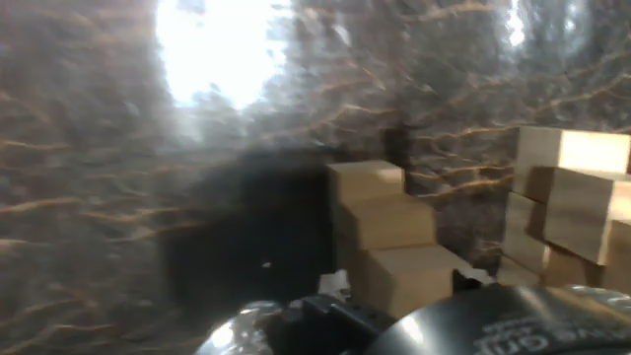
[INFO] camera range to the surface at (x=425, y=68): 372 mm.
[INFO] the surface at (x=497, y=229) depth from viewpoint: 411 mm.
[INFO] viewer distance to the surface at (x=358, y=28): 356 mm.
